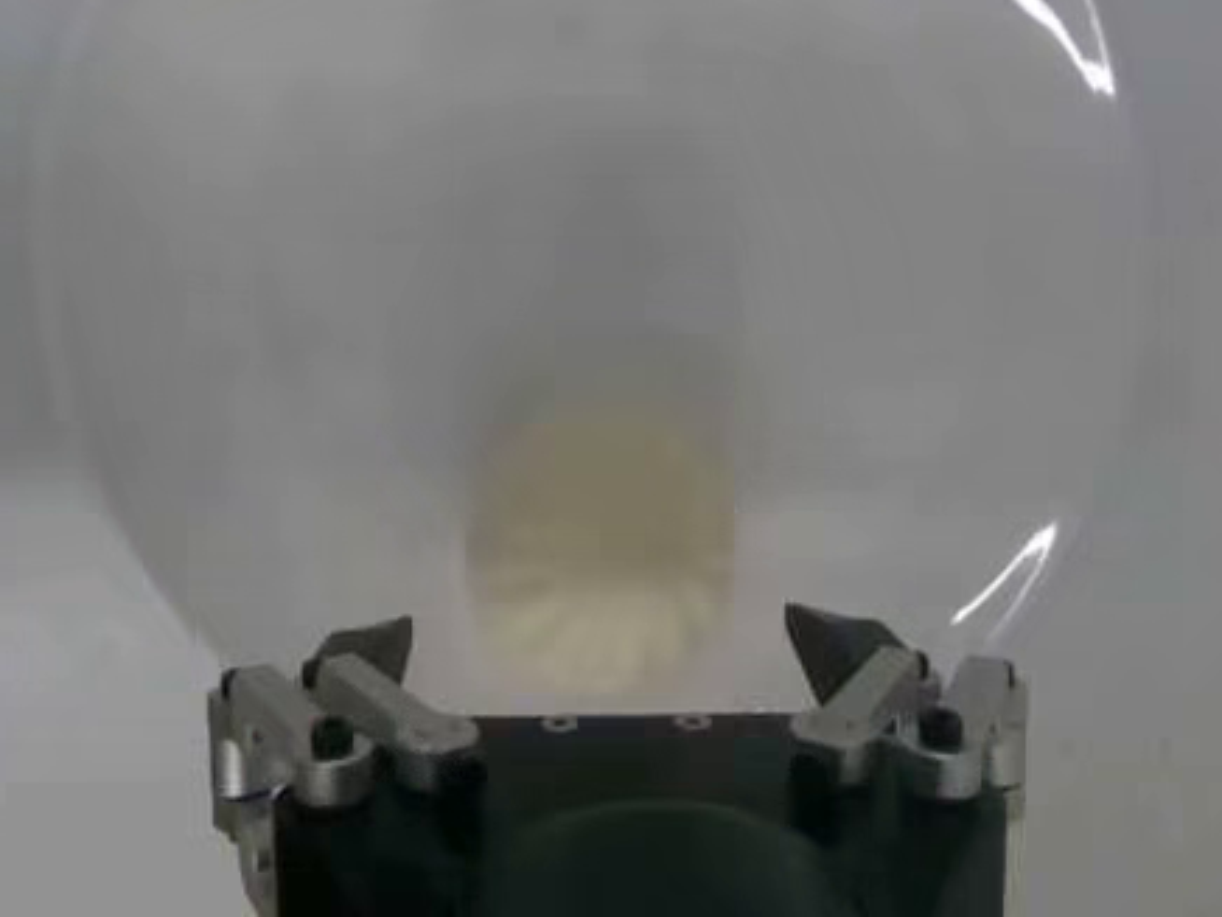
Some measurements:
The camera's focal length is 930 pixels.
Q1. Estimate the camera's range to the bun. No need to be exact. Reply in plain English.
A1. From the viewpoint of this photo, the bun is 279 mm away.

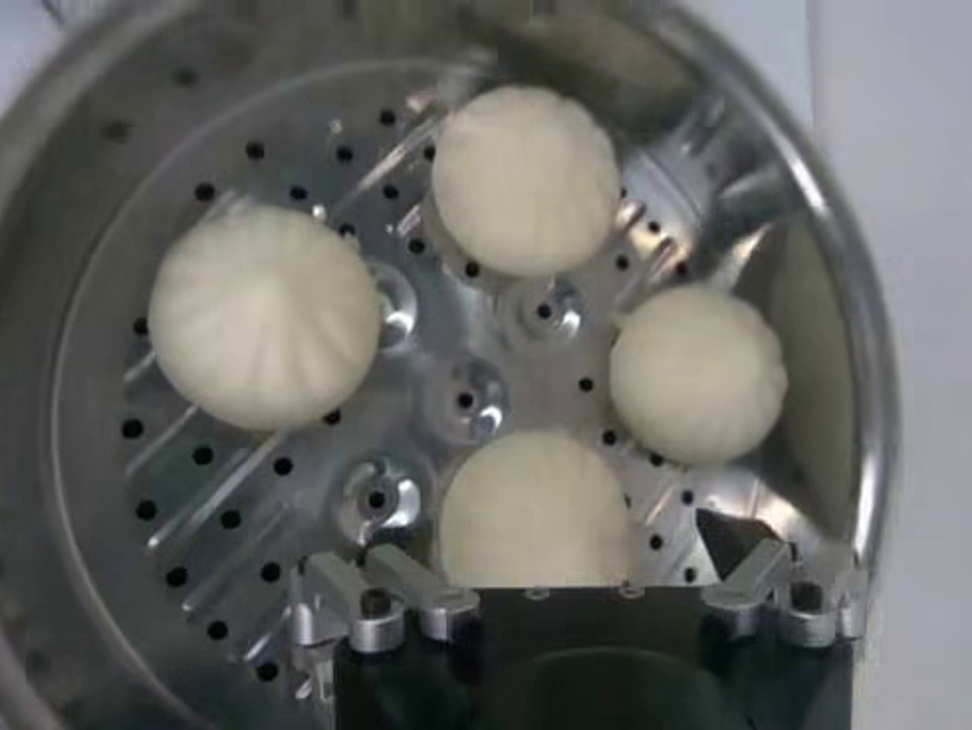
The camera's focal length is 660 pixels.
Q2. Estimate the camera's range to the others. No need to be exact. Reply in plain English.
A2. From the viewpoint of this photo, the others is 201 mm away.

